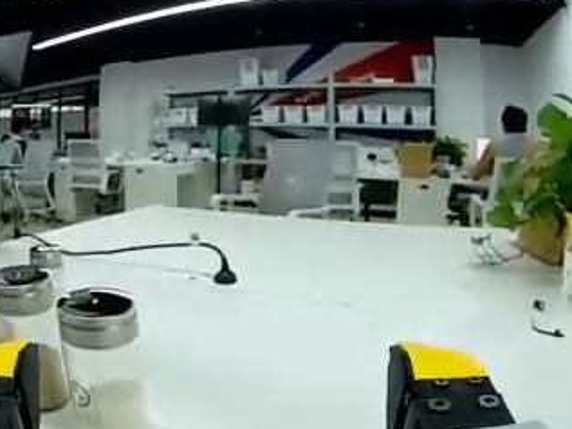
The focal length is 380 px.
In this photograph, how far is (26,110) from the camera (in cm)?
423.1

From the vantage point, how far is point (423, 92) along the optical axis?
4.774m

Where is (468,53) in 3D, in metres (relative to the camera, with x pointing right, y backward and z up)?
(2.649, -4.571, 2.135)

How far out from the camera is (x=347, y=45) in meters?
5.022

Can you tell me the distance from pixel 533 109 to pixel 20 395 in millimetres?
5426

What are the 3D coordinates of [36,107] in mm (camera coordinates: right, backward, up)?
(-3467, -4380, 1483)

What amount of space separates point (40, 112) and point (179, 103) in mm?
2112

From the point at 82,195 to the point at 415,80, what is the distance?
4.438 metres

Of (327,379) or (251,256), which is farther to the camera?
(251,256)

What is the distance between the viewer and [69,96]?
4.858 metres

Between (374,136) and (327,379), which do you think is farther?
(374,136)

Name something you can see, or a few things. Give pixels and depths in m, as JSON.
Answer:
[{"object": "capped bottle", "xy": [24, 285], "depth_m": 0.233}]

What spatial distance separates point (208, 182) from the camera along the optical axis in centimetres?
448.2

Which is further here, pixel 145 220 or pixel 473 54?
pixel 473 54

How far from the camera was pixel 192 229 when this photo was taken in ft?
3.245

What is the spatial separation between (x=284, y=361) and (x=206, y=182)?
13.780 ft

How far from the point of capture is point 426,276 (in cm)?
67.3

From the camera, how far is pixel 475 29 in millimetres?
4477
